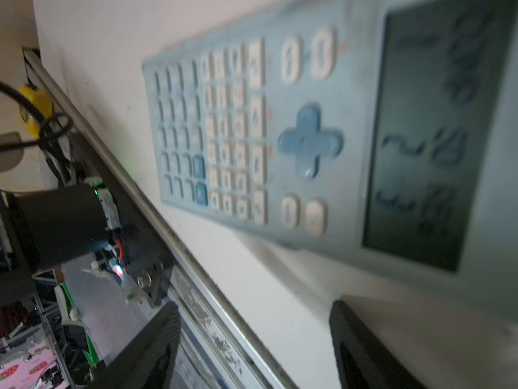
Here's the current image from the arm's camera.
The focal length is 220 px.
Along the tool axis, the calculator located at (307, 134) sits beyond the tool tip by 1.2 cm.
The arm's lateral step to align the jaws with the calculator located at (307, 134) is 1.9 cm right.
According to the wrist camera, the calculator located at (307, 134) sits relative to the claw's center line at 7.1 cm up.
